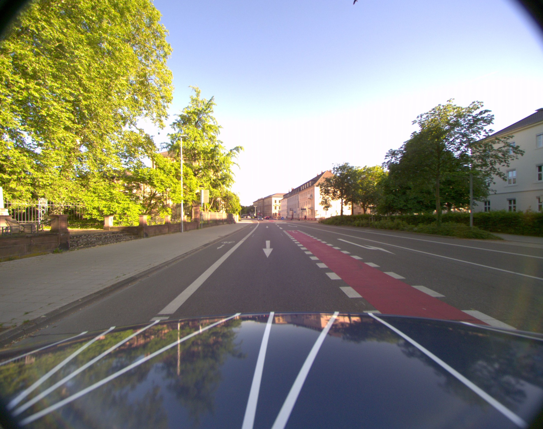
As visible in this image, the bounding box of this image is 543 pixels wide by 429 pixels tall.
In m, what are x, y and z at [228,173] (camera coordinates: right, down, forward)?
(-6.81, -6.75, 29.63)

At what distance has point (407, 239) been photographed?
12.6m

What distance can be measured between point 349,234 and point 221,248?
34.6 feet

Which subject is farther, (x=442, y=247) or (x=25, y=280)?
(x=442, y=247)

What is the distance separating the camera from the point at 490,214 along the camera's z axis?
1591 centimetres

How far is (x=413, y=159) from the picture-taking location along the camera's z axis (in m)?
16.1

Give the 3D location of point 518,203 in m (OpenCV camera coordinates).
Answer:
(33.90, -1.83, 26.33)

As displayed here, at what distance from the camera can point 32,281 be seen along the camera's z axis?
4.72 metres

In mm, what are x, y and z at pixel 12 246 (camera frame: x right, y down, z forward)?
(-8311, 941, 6091)

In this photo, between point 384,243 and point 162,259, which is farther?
point 384,243

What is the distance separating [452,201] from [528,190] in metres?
11.4

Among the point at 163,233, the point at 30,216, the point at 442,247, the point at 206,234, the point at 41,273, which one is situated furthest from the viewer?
the point at 30,216

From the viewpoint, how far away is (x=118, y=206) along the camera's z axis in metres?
14.6

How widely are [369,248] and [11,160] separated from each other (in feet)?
84.5

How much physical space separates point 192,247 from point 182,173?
32.0 feet

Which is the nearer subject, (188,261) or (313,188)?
(188,261)

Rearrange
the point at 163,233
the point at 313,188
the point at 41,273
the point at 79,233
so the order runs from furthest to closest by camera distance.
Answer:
the point at 313,188 > the point at 163,233 > the point at 79,233 > the point at 41,273

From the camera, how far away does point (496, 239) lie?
12110mm

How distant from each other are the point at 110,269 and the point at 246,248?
542 cm

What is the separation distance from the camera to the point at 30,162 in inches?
585

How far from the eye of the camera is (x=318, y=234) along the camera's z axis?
15976 mm

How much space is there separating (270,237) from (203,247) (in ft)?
18.3

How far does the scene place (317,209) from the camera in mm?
60420
